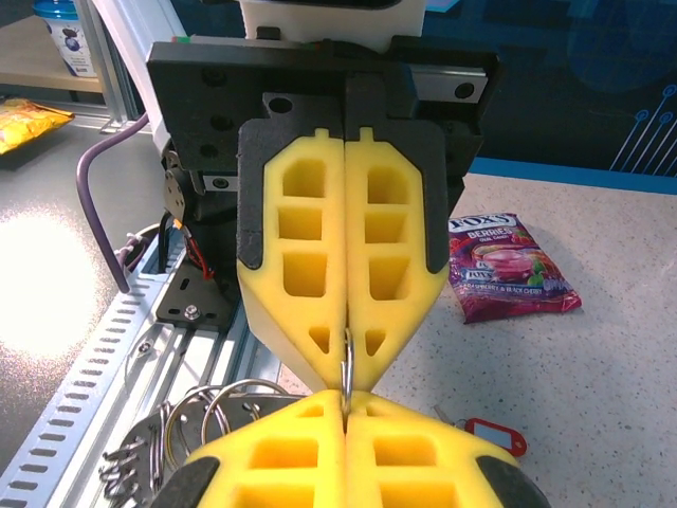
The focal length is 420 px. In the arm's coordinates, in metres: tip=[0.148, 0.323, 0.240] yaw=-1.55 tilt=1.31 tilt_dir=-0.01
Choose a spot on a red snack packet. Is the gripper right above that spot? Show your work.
Red snack packet: pixel (501, 275)
Spot straight below the gripper: (346, 412)
Offset right in the picture ≈ 0.184 m
Offset up in the picture ≈ 0.260 m
Picture right, in the arm's axes = (cos(yaw), sin(yaw)) = (cos(-1.55), sin(-1.55)) = (0.021, -1.000)
Picture up, in the arm's axes = (-sin(yaw), cos(yaw)) = (1.000, 0.021)
Move = offset right · picture right + offset up · picture up = 0.184 · (0.021, -1.000) + 0.260 · (1.000, 0.021) = (0.264, -0.179) m
Target = tip + move = (0.148, 0.323) + (0.264, -0.179) = (0.412, 0.144) m
Distance to move = √(0.264² + (-0.179)²) = 0.319 m
Lined up (within 0.02 m)? 0.319 ≥ 0.02, so no
